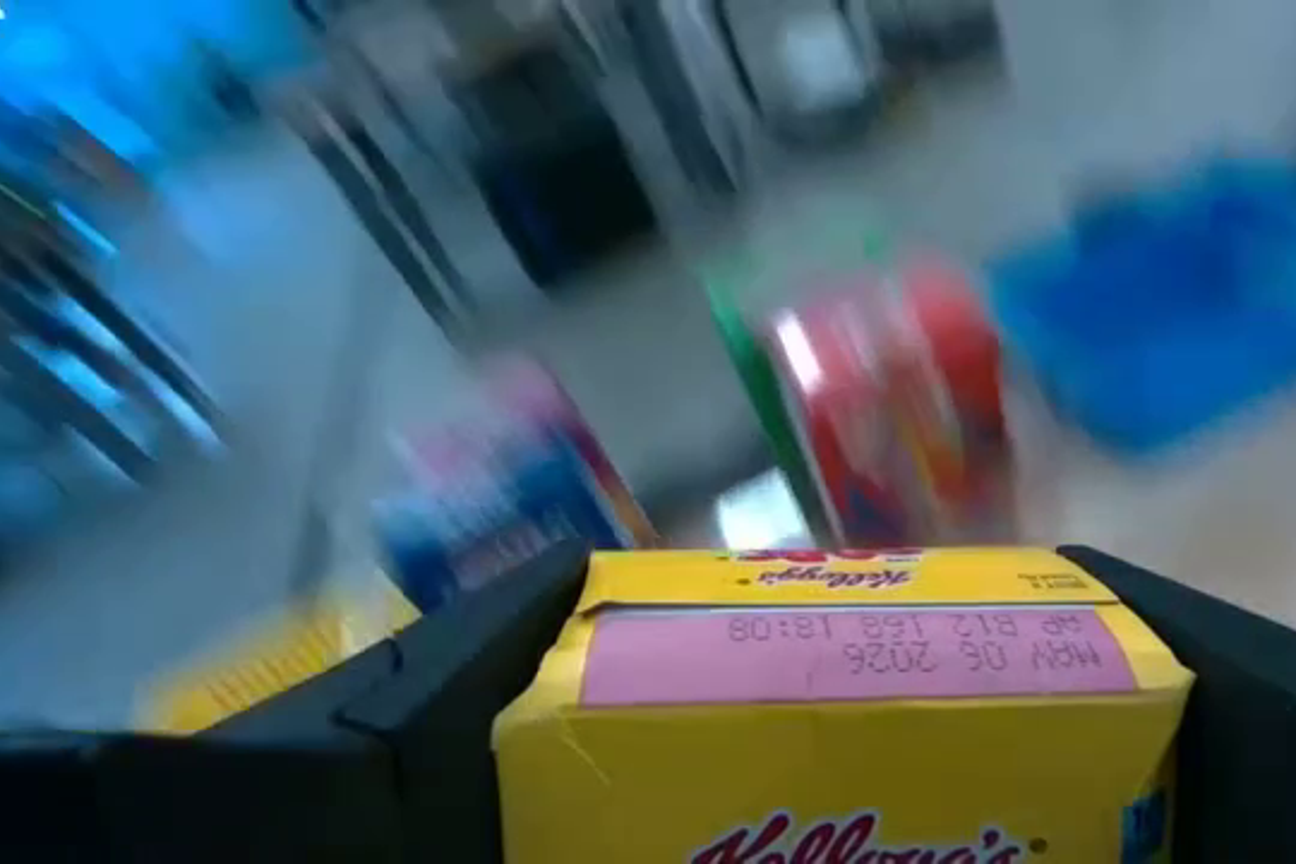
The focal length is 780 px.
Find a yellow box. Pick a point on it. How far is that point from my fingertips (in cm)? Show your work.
Where the fingertips would meet: at (828, 575), depth ≈ 11.0 cm
Yellow box: at (906, 706), depth ≈ 7.1 cm
Ahead = object depth − fingertip depth = 7.1 − 11.0 = -3.9 cm
Right of the fingertips ≈ 0.4 cm
Down from the fingertips ≈ 0.5 cm
Straight-line distance = √(ahead² + right² + down²) = √((-3.9)² + 0.4² + 0.5²) = 4.0 cm
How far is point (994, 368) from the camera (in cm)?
27.1
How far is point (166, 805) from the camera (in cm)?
3.9
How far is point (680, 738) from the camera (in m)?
0.072
